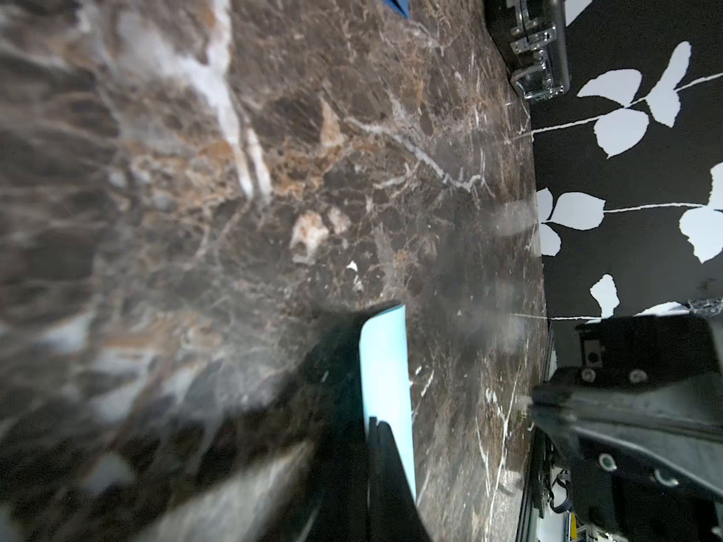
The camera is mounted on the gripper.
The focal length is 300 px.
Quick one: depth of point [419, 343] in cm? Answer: 14.8cm
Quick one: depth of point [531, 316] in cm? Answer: 45.8cm
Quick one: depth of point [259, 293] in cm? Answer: 7.7cm
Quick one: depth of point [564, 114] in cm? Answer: 58.2cm
